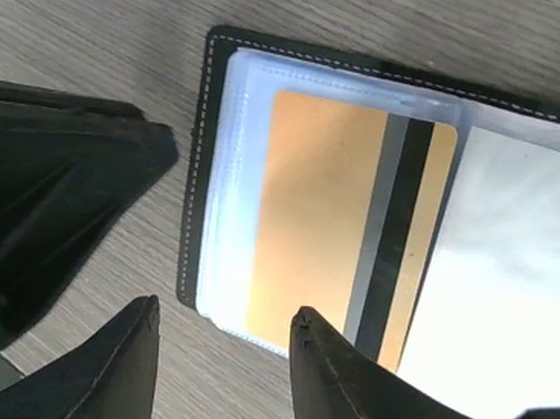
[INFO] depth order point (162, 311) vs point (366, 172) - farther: point (162, 311)
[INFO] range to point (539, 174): 0.156 meters
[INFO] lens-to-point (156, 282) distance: 0.237 meters
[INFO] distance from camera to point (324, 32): 0.178 meters
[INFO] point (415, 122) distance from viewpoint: 0.165 meters
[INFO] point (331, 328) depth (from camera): 0.122 meters
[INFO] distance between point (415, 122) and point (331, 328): 0.069 meters
